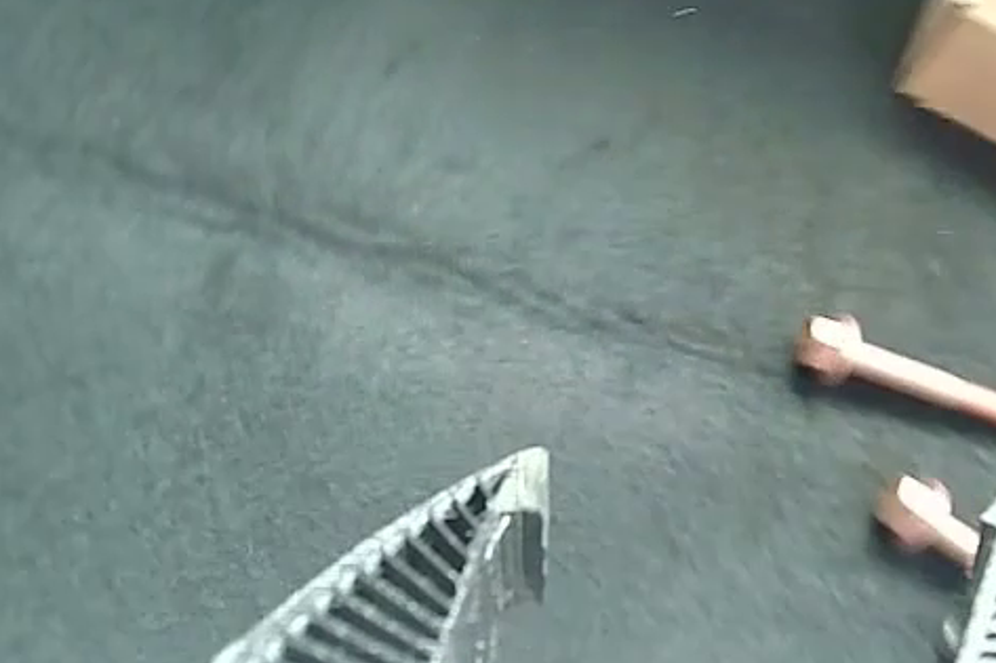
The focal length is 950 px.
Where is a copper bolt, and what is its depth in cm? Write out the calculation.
Position in the image: (917, 516)
Edge pixels: (919, 550), (943, 487)
Size in pixels = √((943 - 919)² + (550 - 487)²) = 67 px
Physical size ≈ 1.8 cm
Depth = focal length · physical size / size in pixels = 950 · 1.8 / 67 = 25.5 cm
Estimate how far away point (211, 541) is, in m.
0.209
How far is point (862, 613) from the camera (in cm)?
24.5
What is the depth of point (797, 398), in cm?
26.4
